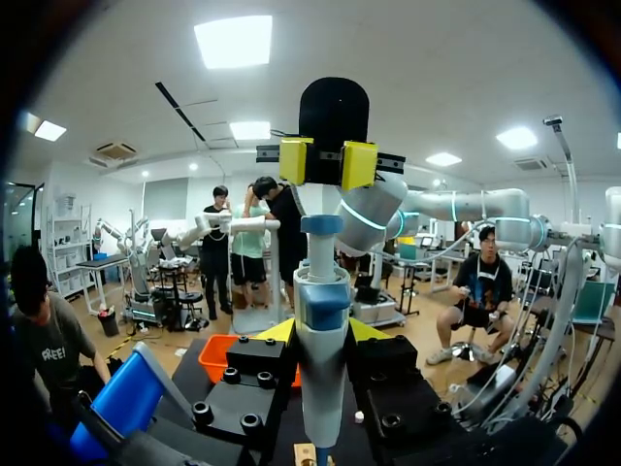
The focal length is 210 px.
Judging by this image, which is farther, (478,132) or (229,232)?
(478,132)

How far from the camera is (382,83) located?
5.081 ft

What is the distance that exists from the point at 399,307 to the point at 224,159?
4118 millimetres

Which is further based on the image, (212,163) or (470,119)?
(212,163)

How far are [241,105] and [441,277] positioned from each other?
5.07 m

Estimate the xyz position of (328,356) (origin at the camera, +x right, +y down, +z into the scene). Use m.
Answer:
(0.004, 0.057, 0.092)

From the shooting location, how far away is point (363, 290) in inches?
88.17

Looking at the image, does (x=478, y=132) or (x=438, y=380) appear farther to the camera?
(x=478, y=132)

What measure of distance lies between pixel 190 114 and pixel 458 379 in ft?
13.02

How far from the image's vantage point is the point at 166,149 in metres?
2.69

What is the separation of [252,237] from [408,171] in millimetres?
4061

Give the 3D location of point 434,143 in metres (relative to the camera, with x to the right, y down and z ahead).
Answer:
(1.982, -1.721, 2.865)

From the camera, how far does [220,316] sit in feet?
7.81

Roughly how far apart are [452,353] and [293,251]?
6.082ft

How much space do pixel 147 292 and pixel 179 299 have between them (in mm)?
617

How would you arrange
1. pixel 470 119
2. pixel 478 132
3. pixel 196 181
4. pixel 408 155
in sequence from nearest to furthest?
1. pixel 470 119
2. pixel 478 132
3. pixel 408 155
4. pixel 196 181

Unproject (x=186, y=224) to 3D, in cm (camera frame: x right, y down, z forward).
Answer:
(-351.7, -47.3, 463.1)

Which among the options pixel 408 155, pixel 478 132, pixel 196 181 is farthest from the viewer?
pixel 196 181

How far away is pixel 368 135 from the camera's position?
9.689ft

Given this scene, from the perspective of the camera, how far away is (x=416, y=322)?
7.473ft

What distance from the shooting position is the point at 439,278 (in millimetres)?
4166

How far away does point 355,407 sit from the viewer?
377mm

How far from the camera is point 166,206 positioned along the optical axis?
4.47m
